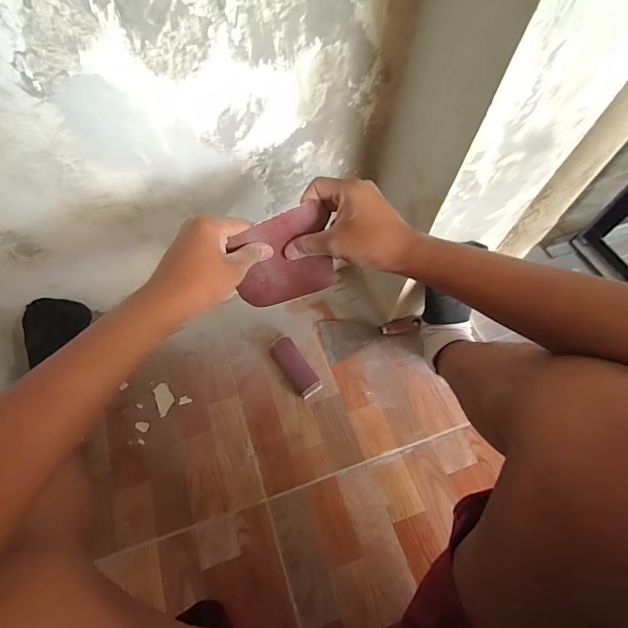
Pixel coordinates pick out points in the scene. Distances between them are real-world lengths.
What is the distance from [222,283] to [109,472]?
46.3 cm

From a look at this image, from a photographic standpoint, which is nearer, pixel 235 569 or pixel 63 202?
pixel 63 202

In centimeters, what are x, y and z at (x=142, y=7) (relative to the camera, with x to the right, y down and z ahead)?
(-14.5, -25.7, 29.1)

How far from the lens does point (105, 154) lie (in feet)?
1.266

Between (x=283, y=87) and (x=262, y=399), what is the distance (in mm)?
485

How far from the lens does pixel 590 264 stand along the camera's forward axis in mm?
850

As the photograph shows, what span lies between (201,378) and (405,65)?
0.567m

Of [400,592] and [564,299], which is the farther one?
[400,592]

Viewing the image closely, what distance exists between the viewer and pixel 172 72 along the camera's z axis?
34.1cm

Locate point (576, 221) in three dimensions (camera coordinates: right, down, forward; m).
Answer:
(0.588, -0.210, 0.861)

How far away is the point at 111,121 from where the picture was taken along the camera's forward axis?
359 mm

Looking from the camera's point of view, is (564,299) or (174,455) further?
(174,455)

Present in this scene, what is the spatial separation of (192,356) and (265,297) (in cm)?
34.9

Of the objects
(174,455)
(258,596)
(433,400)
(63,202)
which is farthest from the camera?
(433,400)

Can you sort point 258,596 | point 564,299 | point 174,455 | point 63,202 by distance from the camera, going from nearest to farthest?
point 564,299, point 63,202, point 258,596, point 174,455

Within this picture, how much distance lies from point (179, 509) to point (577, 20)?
72.9cm

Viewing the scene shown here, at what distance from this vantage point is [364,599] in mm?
535

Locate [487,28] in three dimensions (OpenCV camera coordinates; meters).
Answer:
(0.143, -0.239, 0.309)

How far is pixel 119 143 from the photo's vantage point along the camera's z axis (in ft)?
1.247

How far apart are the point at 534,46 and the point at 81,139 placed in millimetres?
424

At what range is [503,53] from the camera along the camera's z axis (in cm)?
30.2

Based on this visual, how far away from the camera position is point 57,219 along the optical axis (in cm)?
43.7

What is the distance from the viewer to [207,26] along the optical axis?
32.1cm
